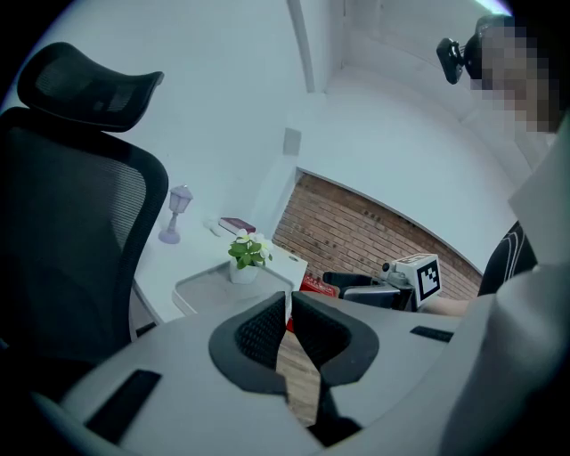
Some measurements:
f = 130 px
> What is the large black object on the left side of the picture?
It is a black mesh office chair with a headrest.
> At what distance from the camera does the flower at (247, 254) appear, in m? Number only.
0.298
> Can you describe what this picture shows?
A wide-angle view past a pair of dark gripper fingers shows a white room with a black mesh chair, a desk holding a lantern-like ornament and a potted plant, a brick-patterned wall, and a person partly visible on the right beside another device with a black-and-white marker.
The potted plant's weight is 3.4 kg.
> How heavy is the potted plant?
The potted plant weighs 3.4 kg.
